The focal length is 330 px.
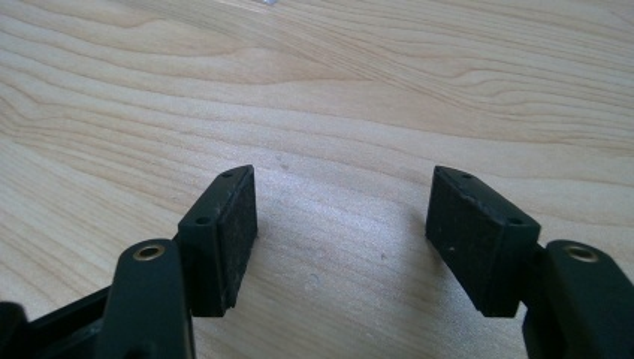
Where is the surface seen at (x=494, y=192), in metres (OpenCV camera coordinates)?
(0.043, 0.003, 0.079)

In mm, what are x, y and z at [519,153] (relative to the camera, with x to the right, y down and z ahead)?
(78, -10, 124)

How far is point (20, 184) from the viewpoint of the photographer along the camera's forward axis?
0.382ft

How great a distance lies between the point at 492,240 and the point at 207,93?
119 millimetres

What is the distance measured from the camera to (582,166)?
0.121m

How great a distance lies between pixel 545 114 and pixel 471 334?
96 mm

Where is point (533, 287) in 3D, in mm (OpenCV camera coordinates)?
(44, 22, 66)

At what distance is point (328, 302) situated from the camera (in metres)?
0.098

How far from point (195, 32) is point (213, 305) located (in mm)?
137

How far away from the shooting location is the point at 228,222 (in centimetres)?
7.1

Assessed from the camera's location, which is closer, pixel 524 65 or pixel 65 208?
pixel 65 208

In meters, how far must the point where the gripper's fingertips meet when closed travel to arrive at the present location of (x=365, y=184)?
0.011

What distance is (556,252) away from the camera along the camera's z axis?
0.210 ft

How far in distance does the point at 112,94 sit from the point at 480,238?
0.485ft

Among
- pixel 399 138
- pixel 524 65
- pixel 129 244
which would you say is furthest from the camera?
pixel 524 65

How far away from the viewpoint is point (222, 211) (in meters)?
0.070

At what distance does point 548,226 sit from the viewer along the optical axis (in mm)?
110

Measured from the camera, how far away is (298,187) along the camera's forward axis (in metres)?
0.117

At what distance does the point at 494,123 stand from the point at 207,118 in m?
0.116

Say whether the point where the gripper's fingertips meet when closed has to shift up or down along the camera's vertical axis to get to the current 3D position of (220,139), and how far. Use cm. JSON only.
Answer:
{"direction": "up", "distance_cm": 2.2}

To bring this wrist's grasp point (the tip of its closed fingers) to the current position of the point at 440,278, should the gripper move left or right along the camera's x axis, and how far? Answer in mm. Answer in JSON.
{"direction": "right", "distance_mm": 30}

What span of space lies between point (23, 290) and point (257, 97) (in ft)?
0.334

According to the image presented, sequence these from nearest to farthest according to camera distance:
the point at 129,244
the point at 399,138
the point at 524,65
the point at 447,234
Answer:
the point at 447,234
the point at 129,244
the point at 399,138
the point at 524,65

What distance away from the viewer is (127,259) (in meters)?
0.061

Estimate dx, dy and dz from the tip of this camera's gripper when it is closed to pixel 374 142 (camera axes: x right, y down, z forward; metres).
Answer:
(0.014, -0.021, 0.013)

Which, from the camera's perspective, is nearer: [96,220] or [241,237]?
[241,237]

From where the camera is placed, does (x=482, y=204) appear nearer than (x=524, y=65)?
Yes
